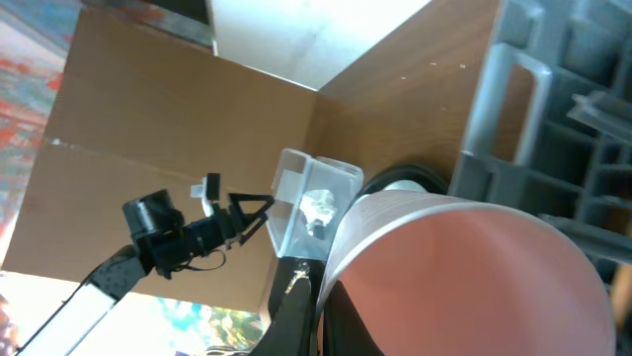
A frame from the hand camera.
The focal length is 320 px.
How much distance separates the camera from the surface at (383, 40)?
66.9 centimetres
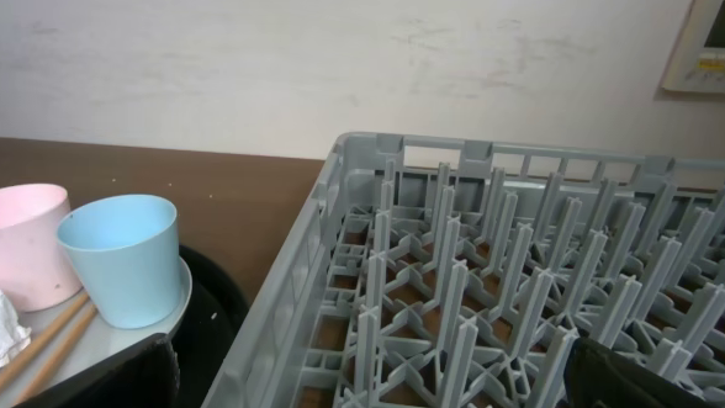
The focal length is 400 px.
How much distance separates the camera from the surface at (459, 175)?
44.8 centimetres
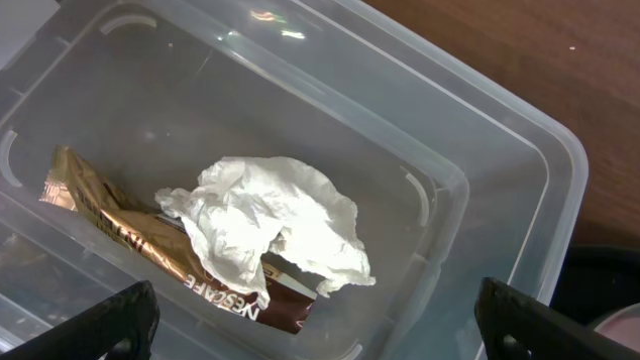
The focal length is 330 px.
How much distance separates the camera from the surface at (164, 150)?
22.8 centimetres
